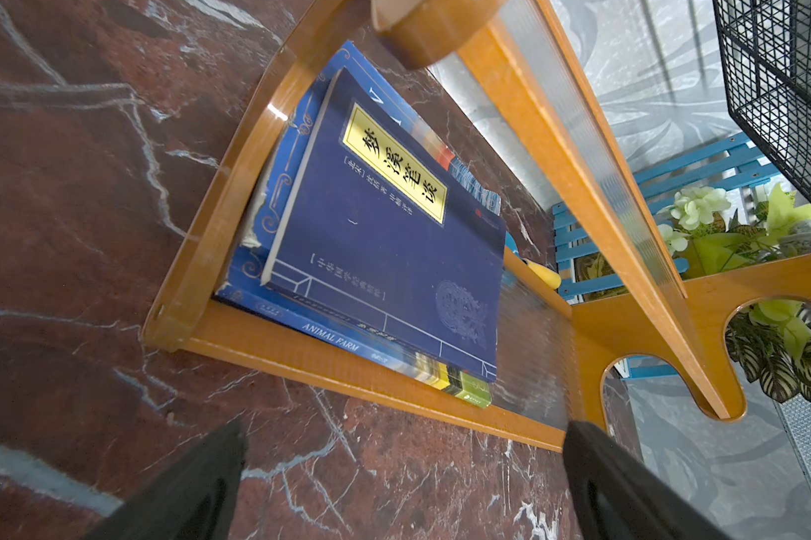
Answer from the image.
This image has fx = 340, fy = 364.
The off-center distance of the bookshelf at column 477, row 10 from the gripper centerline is 1.4 cm to the right.
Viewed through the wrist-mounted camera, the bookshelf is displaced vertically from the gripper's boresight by 9.7 cm up.
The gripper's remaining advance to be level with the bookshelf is 1.4 cm.
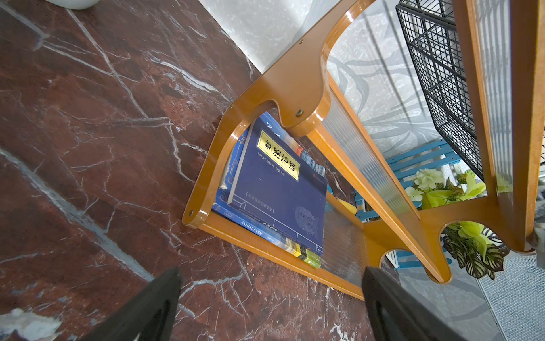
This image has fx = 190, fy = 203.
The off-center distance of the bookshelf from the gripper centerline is 2.1 cm to the right.
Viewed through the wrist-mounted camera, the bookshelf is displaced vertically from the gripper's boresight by 7.3 cm up.
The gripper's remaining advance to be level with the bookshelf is 11.2 cm.
